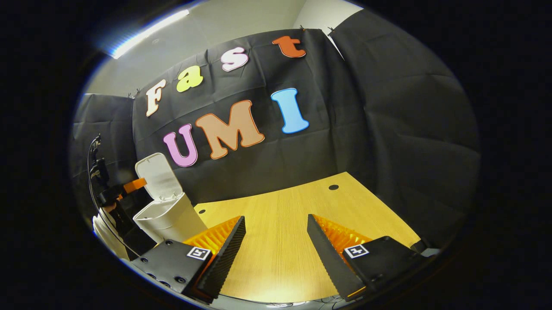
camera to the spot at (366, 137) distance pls roughly 75.7 centimeters
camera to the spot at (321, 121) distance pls roughly 74.5 centimeters
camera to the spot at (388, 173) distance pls roughly 70.2 centimeters
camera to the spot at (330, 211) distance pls roughly 53.2 centimeters
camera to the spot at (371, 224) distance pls roughly 36.8 centimeters
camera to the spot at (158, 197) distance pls roughly 42.9 centimeters
